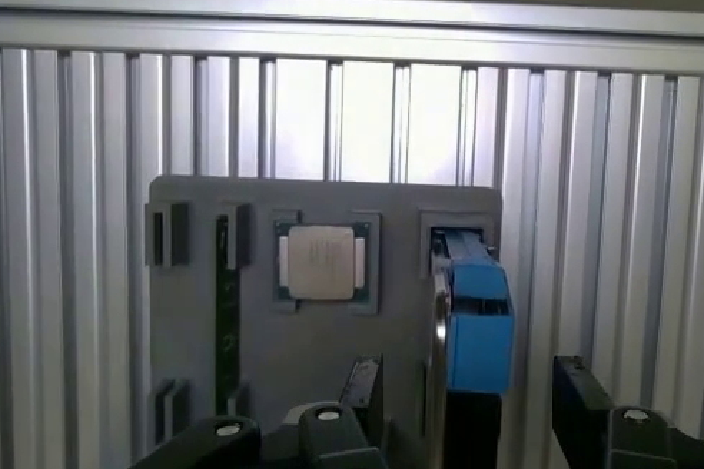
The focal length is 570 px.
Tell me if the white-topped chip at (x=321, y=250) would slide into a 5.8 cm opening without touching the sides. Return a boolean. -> true
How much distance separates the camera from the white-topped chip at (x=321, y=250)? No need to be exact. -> Roughly 13 in from the viewpoint.
